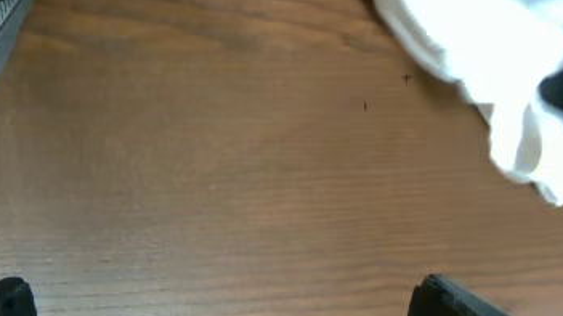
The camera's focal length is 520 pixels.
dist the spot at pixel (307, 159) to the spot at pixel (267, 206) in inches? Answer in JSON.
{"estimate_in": 1.6}
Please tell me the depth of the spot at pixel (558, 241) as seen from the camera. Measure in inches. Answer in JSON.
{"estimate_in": 16.3}
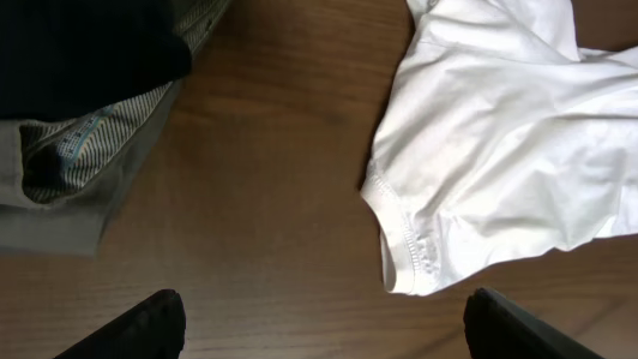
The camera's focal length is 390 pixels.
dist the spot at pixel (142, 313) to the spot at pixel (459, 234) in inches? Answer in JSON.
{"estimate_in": 11.7}
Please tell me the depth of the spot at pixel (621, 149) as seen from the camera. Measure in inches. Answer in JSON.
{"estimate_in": 16.2}
